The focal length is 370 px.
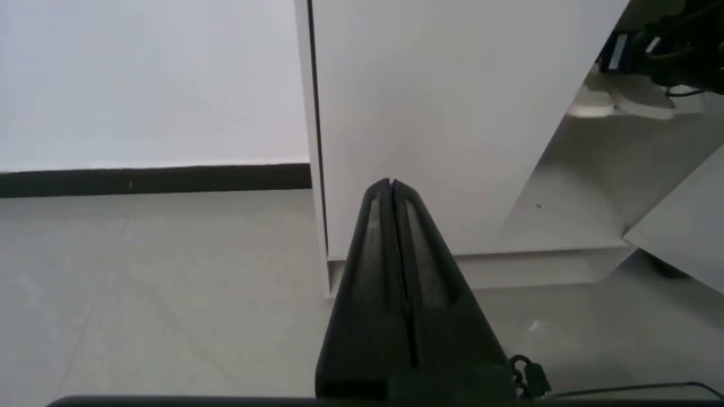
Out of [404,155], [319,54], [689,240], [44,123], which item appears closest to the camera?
[319,54]

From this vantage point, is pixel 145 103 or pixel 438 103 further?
pixel 145 103

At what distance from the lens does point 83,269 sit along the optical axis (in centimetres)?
61.4

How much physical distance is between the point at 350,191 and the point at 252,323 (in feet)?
1.036

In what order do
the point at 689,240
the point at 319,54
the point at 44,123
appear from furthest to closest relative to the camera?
1. the point at 44,123
2. the point at 689,240
3. the point at 319,54

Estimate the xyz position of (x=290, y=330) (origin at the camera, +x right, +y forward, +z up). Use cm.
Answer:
(-10.8, 56.8, -19.1)

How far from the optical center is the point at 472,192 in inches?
15.92

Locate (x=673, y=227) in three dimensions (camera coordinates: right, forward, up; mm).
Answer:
(403, 469, -27)

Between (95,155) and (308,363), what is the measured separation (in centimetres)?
50.7

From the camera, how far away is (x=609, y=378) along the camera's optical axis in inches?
21.66

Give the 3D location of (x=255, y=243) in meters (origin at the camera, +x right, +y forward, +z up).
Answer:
(-0.185, 0.650, -0.065)

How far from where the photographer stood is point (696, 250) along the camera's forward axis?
471mm

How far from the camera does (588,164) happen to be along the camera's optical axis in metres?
0.611

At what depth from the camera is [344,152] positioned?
33.9 cm

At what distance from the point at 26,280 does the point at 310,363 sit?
0.489m

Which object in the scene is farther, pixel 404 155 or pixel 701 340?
pixel 701 340

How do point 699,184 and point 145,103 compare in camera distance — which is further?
point 145,103

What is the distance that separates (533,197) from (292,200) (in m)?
0.418

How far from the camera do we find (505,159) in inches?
14.51

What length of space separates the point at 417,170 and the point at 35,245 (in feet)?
2.244

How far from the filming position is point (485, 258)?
0.627 m

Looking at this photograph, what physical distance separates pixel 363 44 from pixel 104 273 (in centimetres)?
59.6

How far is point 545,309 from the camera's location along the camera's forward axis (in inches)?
23.99
